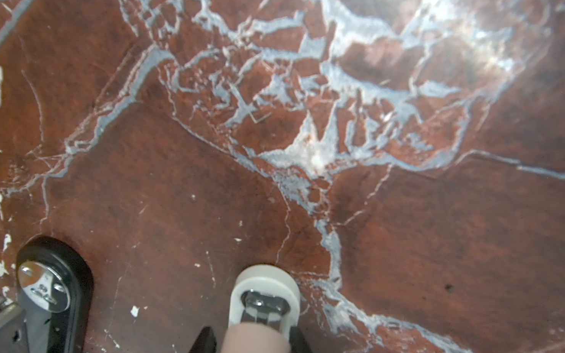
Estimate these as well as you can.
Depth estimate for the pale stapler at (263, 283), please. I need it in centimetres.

9.5cm

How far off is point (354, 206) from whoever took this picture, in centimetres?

9.0cm

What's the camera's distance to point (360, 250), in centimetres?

9.5cm

